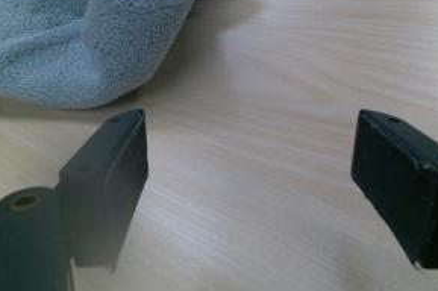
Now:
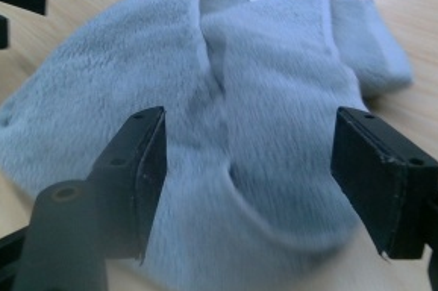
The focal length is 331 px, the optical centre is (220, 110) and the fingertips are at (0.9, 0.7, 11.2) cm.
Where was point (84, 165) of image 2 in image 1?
[10, 49]
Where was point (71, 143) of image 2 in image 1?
out of view
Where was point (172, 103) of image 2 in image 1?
out of view
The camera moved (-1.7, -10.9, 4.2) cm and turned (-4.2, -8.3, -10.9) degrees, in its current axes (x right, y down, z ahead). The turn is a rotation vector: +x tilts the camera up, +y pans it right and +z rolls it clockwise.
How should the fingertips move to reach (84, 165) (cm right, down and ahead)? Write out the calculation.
In image 1: (10, 49)
Lens distortion: small
With the camera's turn undone = (10, 49) rotated by (4.2, 8.3, 10.9) degrees = (85, -3)
Shift in y = -3 − 165 = -168 px
Pixels from centre = -3 − 110 = -113 px
Depth = (focal length × move down − pixels from centre × move ahead) / shift = (331 × (-10.9) − (-113) × 4.2) / (-168) = (-3607.9 − (-474.6)) / (-168) = -3133.3 / (-168) = 18.7 cm
Right of the camera = (x − centre x) × depth / focal length = (84 − 220) × 18.7 / 331 = -7.7 cm
Down from the camera = (y − centre y) × depth / focal length = (165 − 110) × 18.7 / 331 = 3.1 cm
Offset = (right, down, depth) − fingertips = (-7.7, 3.1, 18.7) − (0.9, 0.7, 11.2) = (-8.6, 2.4, 7.5) cm
Between the fingers? no
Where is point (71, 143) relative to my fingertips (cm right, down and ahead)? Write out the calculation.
In image 1: out of view, so can't triangulate
Depth ≈ 19.1 cm
Right of the camera = (x − centre x) × depth / focal length = (71 − 220) × 19.1 / 331 = -8.6 cm
Down from the camera = (y − centre y) × depth / focal length = (143 − 110) × 19.1 / 331 = 1.9 cm
Offset = (right, down, depth) − fingertips = (-8.6, 1.9, 19.1) − (0.9, 0.7, 11.2) = (-9.5, 1.2, 7.9) cm
Between the fingers? no
